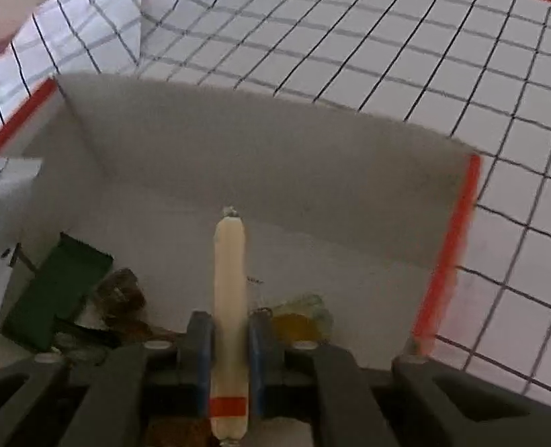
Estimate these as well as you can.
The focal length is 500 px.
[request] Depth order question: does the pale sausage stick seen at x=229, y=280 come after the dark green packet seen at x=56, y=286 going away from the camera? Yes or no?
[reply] no
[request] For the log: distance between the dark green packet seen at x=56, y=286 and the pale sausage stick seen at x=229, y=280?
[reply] 23.6 centimetres
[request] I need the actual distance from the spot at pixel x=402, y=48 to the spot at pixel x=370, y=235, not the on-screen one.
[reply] 21.4 centimetres
